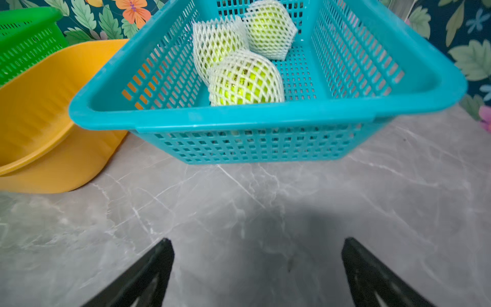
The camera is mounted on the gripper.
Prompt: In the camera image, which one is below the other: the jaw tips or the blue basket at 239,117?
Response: The jaw tips.

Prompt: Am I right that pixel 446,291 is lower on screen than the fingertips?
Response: Yes.

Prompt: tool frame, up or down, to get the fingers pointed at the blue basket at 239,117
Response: Up.

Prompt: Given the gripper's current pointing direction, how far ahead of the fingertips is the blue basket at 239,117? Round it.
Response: About 0.04 meters.

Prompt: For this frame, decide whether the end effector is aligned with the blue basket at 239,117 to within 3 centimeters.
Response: No.

